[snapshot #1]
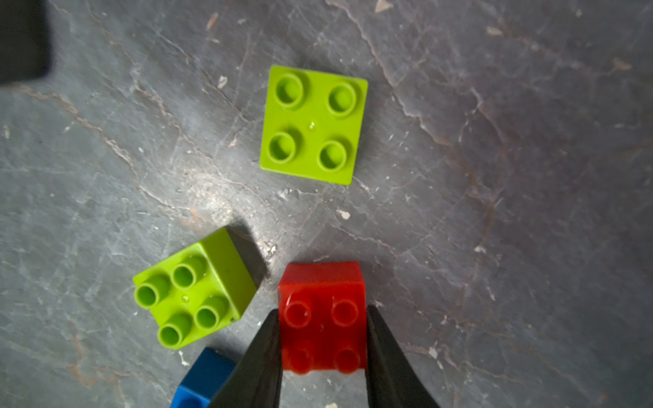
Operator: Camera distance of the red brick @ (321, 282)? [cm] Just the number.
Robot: 8.2
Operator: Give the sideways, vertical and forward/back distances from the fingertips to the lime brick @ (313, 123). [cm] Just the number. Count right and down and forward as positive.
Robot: -0.3, -7.5, 1.4
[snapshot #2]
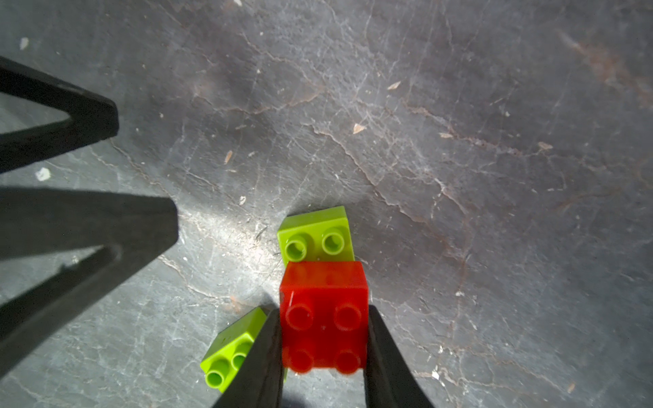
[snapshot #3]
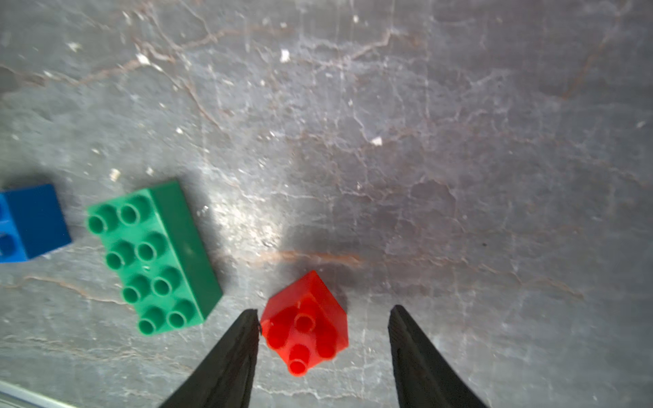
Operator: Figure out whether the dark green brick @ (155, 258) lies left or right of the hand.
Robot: left
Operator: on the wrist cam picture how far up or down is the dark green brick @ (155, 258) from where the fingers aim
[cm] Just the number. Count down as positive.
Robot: -2.3
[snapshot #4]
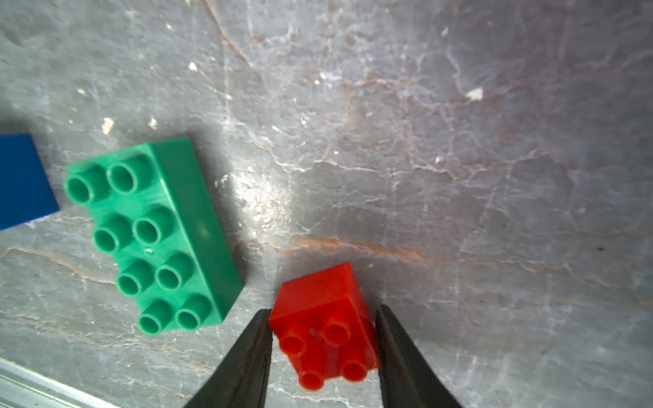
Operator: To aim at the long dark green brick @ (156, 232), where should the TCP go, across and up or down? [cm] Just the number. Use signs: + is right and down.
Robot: -5.5, -4.5
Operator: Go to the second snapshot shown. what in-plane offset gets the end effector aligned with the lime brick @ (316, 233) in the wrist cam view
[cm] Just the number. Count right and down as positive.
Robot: -0.3, -3.1
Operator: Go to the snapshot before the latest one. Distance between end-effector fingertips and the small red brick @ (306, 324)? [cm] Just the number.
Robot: 1.0
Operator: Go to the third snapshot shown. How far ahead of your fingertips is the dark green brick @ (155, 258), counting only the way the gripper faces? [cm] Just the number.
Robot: 1.4
